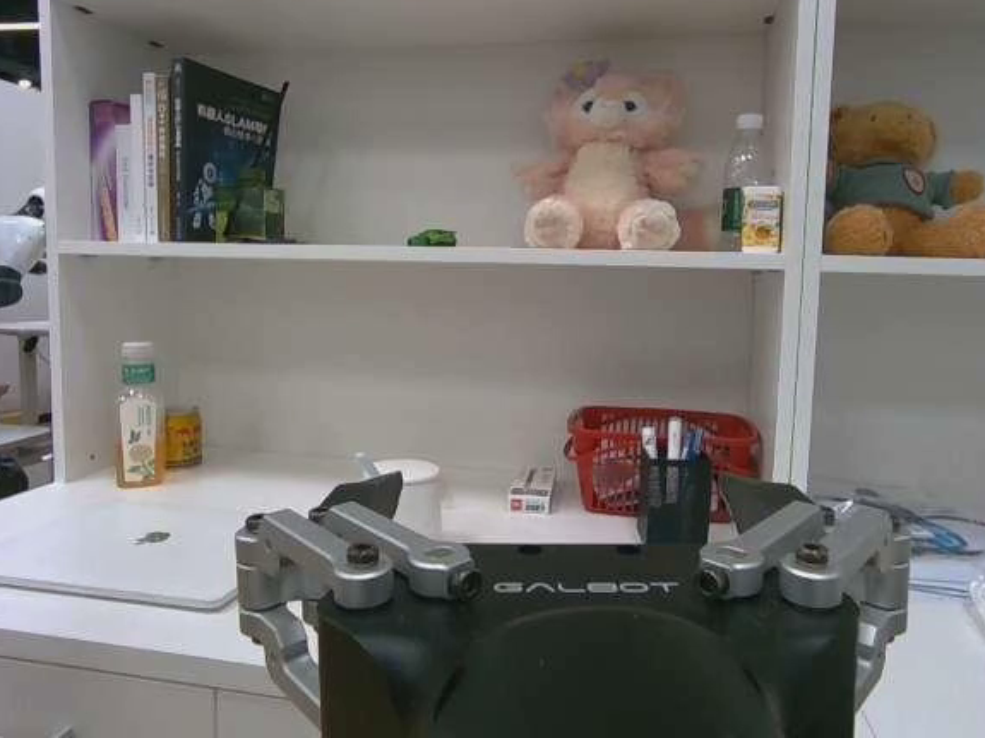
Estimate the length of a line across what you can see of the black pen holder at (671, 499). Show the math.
True size ≈ 8.0 cm
Edge pixels: (639, 499), (710, 499)
Apparent size = 710 - 639 = 71 px
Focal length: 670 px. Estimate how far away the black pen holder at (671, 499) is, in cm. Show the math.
Distance = focal length * true size / apparent size = 670 * 8.0 / 71 = 75.5 cm
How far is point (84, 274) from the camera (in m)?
0.97
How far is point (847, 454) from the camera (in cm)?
98.7
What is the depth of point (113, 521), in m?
0.78
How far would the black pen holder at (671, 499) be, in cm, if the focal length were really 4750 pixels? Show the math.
Distance = focal length * true size / apparent size = 4750 * 8.0 / 71 = 535.2 cm
